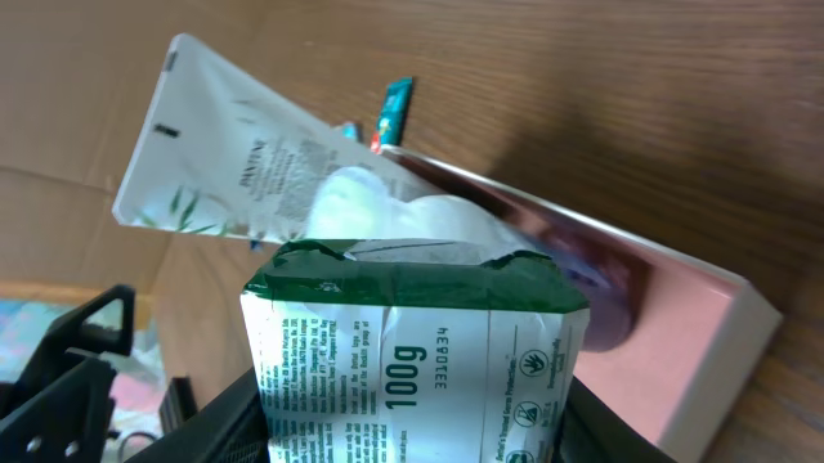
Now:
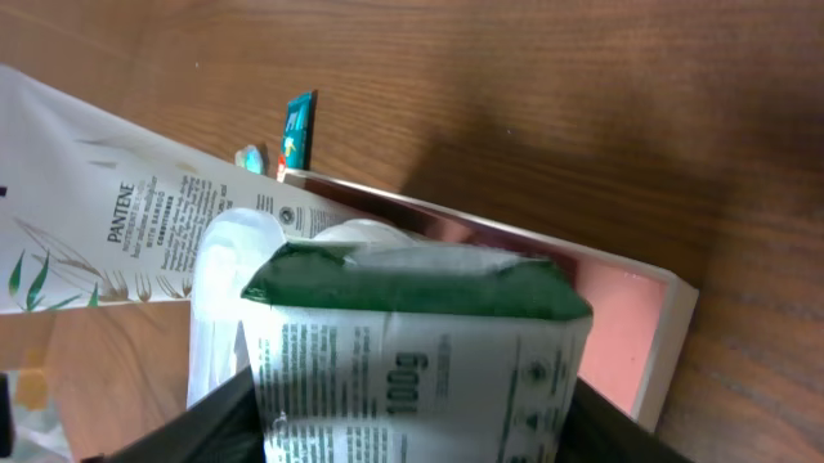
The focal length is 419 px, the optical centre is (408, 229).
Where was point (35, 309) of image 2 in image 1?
[184, 230]
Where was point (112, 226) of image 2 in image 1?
[244, 173]
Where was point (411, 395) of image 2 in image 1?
moved
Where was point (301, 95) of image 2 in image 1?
[401, 80]
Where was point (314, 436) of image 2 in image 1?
moved
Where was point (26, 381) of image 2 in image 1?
[140, 304]
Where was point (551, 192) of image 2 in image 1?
[636, 196]
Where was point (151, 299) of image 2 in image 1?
[264, 238]
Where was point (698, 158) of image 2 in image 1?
[805, 179]
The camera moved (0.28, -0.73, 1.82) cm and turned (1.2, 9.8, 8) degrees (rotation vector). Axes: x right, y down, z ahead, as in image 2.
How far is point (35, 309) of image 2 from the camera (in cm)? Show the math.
Same point in image 1: (184, 230)
Lens distortion: small
Without the rotation = (184, 230) rotated by (-1.2, -9.8, -8) degrees = (85, 280)
Shift in x = 85 - 35 = 50 px
Pixels from centre = 85 - 408 = -323 px
Depth = (focal length * move right - pixels from centre * move ahead) / shift = (419 * 0.28 - (-323) * 1.82) / 50 = (117.32 - (-587.86)) / 50 = 705.18 / 50 = 14.1 cm
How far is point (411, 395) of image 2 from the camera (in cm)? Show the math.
Same point in image 1: it moved, so can't triangulate
Estimated depth: about 6.8 cm
